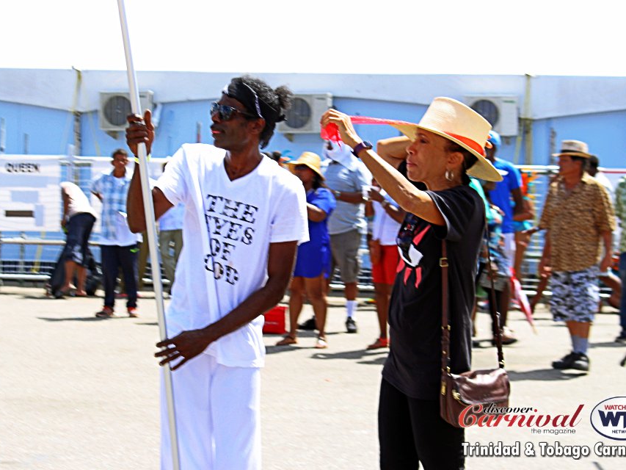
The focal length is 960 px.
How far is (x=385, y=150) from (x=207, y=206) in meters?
1.63

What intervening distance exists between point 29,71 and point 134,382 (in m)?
10.9

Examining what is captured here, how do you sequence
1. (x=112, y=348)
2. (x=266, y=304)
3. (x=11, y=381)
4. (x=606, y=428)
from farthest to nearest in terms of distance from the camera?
(x=112, y=348) → (x=11, y=381) → (x=606, y=428) → (x=266, y=304)

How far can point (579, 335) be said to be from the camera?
824cm

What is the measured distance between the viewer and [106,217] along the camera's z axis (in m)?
11.9

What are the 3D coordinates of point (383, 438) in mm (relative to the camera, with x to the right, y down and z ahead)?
(280, 809, 3827)

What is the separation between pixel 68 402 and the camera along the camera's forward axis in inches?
277

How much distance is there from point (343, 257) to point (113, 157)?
3.50 metres

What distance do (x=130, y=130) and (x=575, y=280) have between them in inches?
218

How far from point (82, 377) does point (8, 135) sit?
34.9 feet

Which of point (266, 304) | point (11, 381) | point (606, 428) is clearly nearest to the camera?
point (266, 304)

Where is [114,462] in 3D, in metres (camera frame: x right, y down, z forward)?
(-1.14, 1.30, 5.51)

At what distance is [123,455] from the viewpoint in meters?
5.65

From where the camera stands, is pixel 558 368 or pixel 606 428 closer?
pixel 606 428

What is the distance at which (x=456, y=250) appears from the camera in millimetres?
3636

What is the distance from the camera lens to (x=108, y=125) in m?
17.2

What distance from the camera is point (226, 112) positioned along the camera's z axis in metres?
3.80

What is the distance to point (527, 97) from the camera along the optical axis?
53.0 ft

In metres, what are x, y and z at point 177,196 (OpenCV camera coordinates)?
(-0.53, -0.15, 3.75)

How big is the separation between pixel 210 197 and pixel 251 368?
0.68m

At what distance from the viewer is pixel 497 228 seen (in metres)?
8.78
